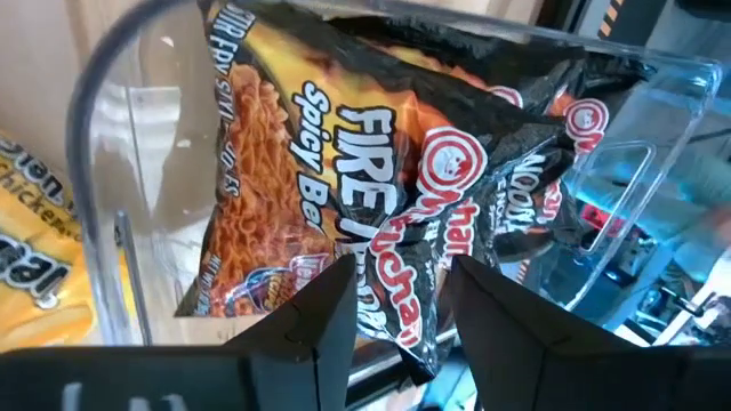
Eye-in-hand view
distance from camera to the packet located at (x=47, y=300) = 0.128 m
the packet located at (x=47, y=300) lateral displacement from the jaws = 0.126 m to the left
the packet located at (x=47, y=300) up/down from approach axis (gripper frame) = 0.020 m down
